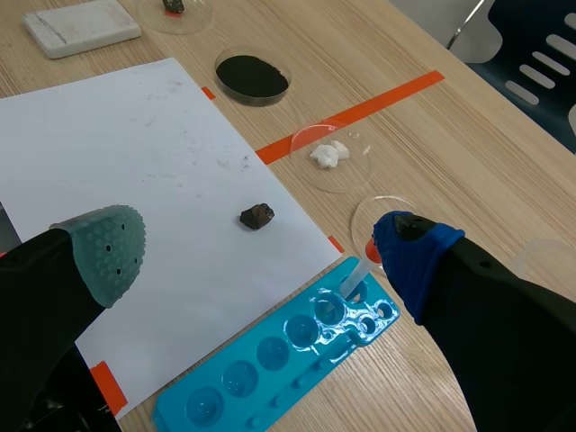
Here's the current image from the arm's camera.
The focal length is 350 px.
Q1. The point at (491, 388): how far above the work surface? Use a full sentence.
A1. Relative to the work surface, the height of the point at (491, 388) is 20.7 cm.

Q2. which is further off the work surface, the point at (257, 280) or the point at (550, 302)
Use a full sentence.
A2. Of the point at (257, 280) and the point at (550, 302), the point at (550, 302) is higher.

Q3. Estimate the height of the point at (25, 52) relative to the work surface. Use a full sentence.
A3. The point at (25, 52) is 0.0 cm above the work surface.

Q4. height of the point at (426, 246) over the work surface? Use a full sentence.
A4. Measured up from the work surface, the point at (426, 246) is at 20.4 cm.

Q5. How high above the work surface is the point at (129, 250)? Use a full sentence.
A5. Relative to the work surface, the height of the point at (129, 250) is 17.3 cm.

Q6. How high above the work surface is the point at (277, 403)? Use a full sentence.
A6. Measured up from the work surface, the point at (277, 403) is at 1.5 cm.

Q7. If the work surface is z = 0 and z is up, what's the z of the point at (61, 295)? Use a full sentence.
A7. The point at (61, 295) is 18.8 cm above the work surface.

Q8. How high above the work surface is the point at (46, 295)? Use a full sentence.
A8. Relative to the work surface, the height of the point at (46, 295) is 19.2 cm.

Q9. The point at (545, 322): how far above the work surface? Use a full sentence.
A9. Relative to the work surface, the height of the point at (545, 322) is 22.7 cm.

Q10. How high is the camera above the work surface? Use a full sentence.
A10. The lens's height over the work surface is 28.1 cm.

